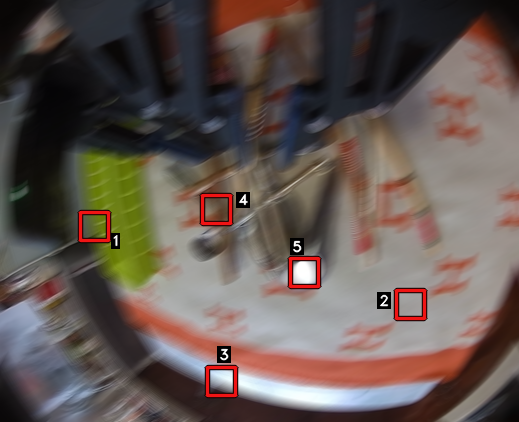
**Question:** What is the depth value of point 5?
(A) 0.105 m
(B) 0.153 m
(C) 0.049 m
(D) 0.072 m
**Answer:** (B) 0.153 m

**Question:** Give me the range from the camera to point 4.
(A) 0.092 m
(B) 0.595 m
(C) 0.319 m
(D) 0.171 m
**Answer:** (D) 0.171 m

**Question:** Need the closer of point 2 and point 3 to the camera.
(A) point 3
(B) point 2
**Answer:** (B) point 2

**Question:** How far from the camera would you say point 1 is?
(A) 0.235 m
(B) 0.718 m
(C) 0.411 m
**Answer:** (A) 0.235 m

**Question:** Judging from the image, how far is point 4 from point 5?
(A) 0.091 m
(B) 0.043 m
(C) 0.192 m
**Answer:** (A) 0.091 m

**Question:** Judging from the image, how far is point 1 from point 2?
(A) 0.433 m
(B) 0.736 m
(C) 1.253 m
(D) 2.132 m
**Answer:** (A) 0.433 m

